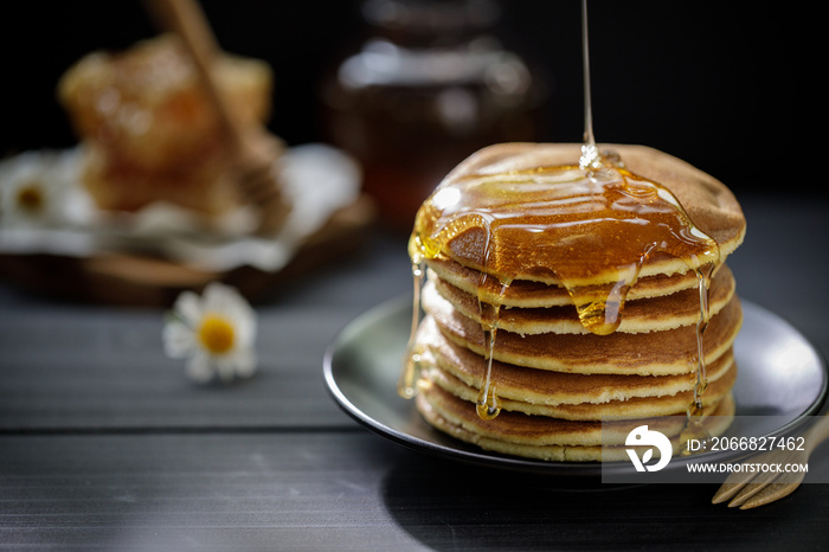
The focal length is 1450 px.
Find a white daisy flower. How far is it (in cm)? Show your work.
Pixel: (212, 333)
Edges: (186, 291), (243, 377)
Size in pixels = √((243 − 186)² + (377 − 291)²) = 103 px
Actual size ≈ 4.0 cm
Depth = focal length × actual size ÷ size in pixels = 1450 × 4.0 ÷ 103 = 56.3 cm
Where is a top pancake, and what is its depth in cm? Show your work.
Pixel: (636, 161)
Edges: (435, 194), (740, 209)
Size in pixels = √((740 − 435)² + (209 − 194)²) = 305 px
Actual size ≈ 9.8 cm
Depth = focal length × actual size ÷ size in pixels = 1450 × 9.8 ÷ 305 = 46.6 cm
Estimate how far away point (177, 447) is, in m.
0.501
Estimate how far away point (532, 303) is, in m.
0.433
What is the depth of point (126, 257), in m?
0.650
